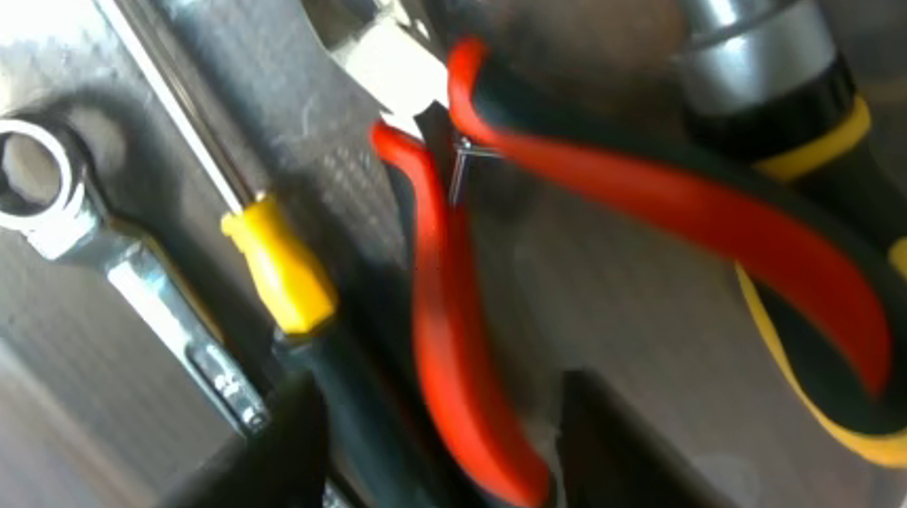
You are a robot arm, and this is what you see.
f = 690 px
Q1. Would a 10mm advance of the TCP along its approach vector fall short of the black-and-yellow screwdriver near (777, 112)? Write 1 for yes and 0 for no.
A1. 1

Q2. Relative to my gripper, is the black-and-yellow screwdriver near (777, 112) on the left or the right?
A2. right

Q3. Vertically, in the tool's frame, how far is it from the tool tip's line to the black-and-yellow screwdriver near (777, 112) in millimetres? Use signs: + is down.
A3. -36

